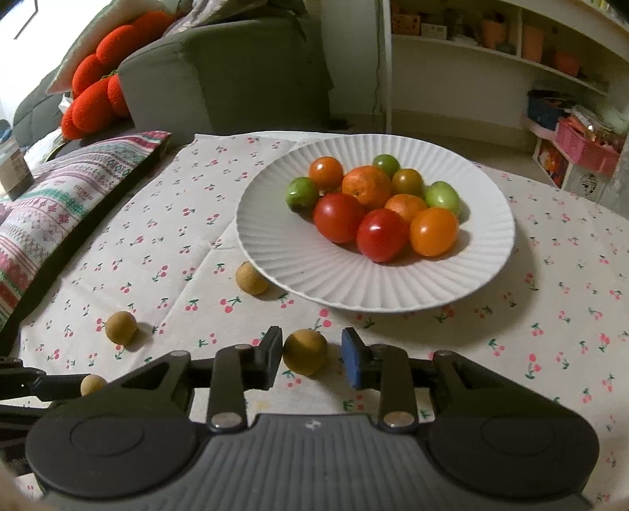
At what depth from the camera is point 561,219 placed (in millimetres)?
224

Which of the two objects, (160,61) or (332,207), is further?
(160,61)

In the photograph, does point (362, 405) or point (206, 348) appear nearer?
point (362, 405)

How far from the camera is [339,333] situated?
17.9 cm

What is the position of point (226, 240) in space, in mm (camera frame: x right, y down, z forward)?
(-76, -24, 250)

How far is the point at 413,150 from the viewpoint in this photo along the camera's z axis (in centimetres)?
25.3

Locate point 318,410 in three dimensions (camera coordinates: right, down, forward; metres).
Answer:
(0.003, 0.079, 0.148)

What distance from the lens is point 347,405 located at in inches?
5.79

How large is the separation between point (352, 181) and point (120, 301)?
0.221 m

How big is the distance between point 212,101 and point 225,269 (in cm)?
30.8

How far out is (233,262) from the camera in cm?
23.2

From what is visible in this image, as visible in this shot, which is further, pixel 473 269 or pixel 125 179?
pixel 125 179

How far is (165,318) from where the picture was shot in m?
0.201

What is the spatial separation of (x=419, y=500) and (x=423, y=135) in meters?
1.276

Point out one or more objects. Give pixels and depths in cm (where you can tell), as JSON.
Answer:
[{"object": "patterned pillow", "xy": [51, 212]}, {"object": "white ribbed plate", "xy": [314, 275], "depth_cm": 17.4}, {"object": "pink basket", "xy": [585, 149]}]

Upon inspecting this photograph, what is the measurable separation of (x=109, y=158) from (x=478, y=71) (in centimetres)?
123.7

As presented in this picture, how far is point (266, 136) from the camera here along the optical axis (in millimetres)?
382

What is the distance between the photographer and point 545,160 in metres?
0.839
